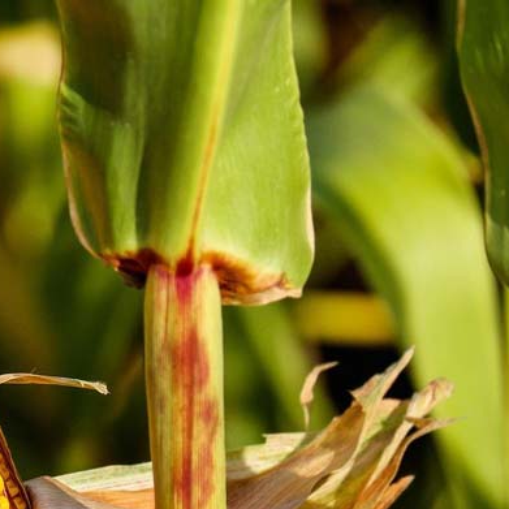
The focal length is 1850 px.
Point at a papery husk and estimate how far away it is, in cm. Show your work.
Position in the image: (298, 481)
Edges: (29, 484), (443, 422)
Apparent size = √((443 - 29)² + (484 - 422)²) = 419 px
True size ≈ 11.8 cm
Depth = focal length · true size / apparent size = 1850 · 11.8 / 419 = 52.1 cm
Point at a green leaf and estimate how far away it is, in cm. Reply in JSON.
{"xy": [428, 289], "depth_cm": 74.7}
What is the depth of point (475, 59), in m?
0.530
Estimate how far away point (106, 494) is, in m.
0.543
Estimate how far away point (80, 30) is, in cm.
44.0
